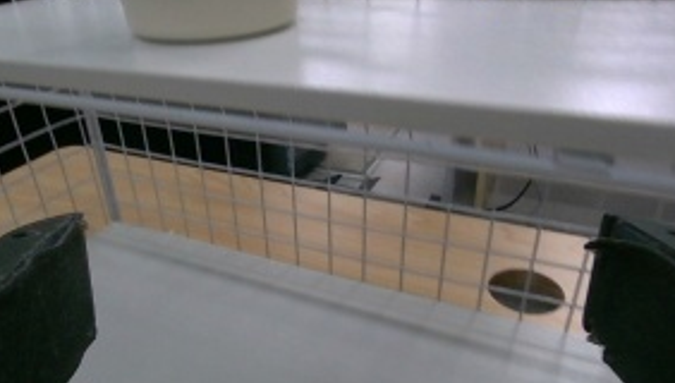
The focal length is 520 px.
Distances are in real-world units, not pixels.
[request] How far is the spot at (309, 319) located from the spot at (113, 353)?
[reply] 12.3 cm
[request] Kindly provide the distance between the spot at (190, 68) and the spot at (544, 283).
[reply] 30.1 cm
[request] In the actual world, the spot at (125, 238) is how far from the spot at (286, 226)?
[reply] 13.6 cm
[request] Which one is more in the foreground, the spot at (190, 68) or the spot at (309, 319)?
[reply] The spot at (190, 68)
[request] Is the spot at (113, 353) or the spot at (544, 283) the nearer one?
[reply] The spot at (113, 353)
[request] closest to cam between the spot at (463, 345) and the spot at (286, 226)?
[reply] The spot at (463, 345)
